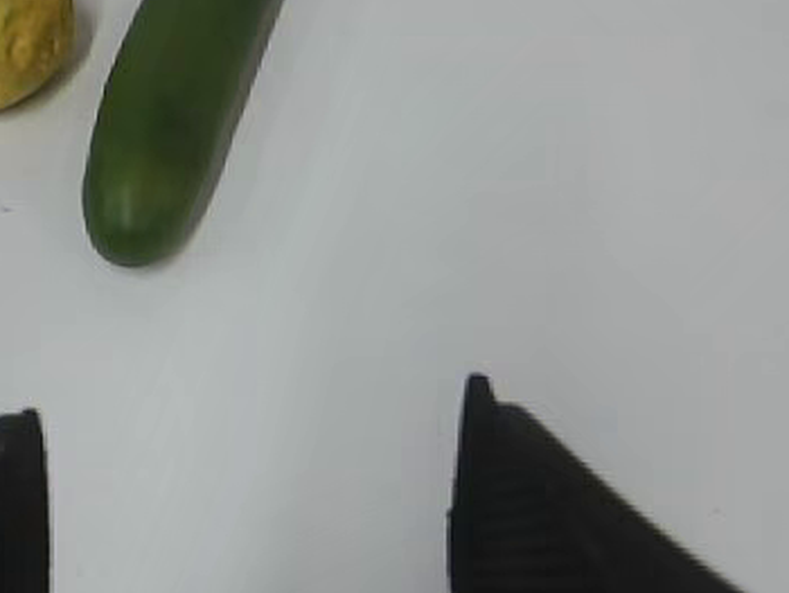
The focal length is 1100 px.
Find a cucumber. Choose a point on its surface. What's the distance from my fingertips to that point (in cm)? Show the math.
Where the fingertips would meet: at (251, 479), depth: about 12.1 cm
Cucumber: at (190, 52), depth: about 40.6 cm
Forward = object depth - fingertip depth = 40.6 - 12.1 = 28.5 cm
Right of the fingertips: about -2.5 cm
Down from the fingertips: about -9.7 cm
Total distance = sqrt(forward^2 + right^2 + down^2) = sqrt(28.5^2 + (-2.5)^2 + (-9.7)^2) = 30.2 cm
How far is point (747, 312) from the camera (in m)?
0.38
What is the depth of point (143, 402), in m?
0.37
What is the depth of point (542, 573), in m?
0.09
